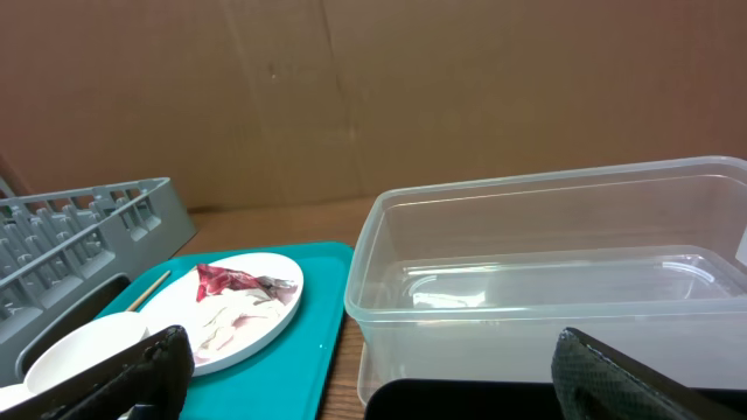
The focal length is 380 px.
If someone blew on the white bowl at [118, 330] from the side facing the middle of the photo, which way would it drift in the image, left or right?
left
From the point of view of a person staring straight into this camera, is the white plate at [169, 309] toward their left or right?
right
